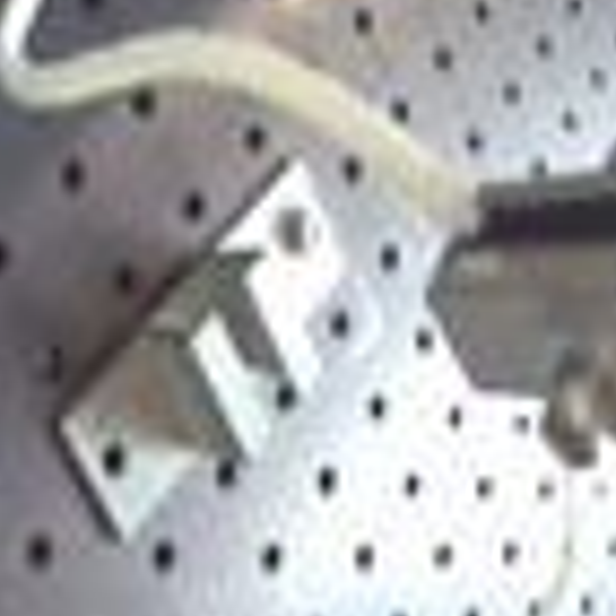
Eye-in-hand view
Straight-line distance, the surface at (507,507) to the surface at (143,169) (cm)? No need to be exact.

16 cm.

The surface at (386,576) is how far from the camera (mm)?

274 mm.

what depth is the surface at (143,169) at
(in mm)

222 mm.

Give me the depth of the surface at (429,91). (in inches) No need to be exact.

11 in.

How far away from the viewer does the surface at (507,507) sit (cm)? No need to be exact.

31 cm.

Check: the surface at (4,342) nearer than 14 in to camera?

Yes.

